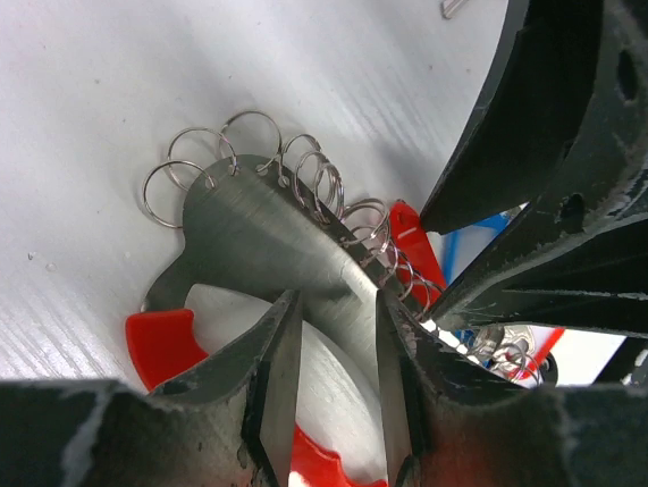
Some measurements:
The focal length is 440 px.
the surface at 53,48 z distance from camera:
13.9 cm.
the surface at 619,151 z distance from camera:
6.8 cm.
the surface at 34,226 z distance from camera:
13.4 cm.
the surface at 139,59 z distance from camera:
14.8 cm.
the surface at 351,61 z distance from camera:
17.7 cm.
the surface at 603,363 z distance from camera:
21.7 cm.
